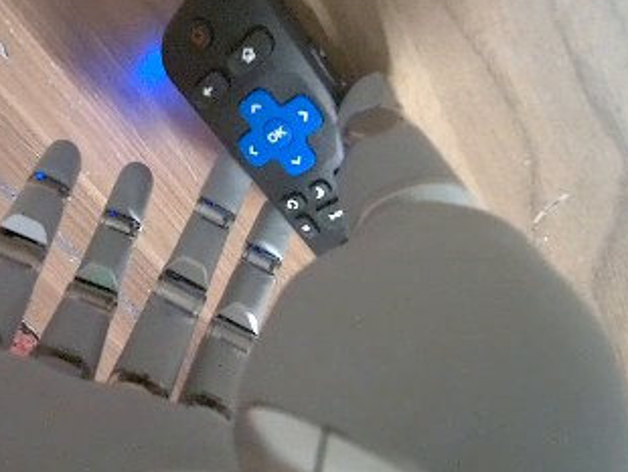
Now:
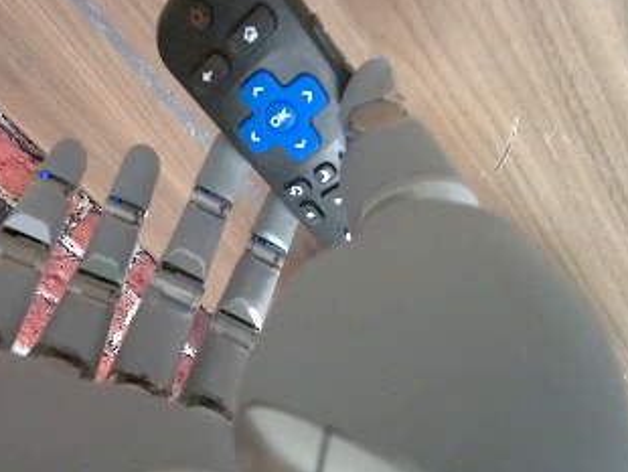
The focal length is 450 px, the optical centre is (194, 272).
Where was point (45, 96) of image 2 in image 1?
out of view
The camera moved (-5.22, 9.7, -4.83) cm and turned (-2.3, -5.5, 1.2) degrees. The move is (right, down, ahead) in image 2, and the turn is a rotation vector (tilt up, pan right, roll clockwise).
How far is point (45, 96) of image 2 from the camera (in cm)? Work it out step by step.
Match in image 1: out of view, so can't triangulate
Depth: about 47.3 cm
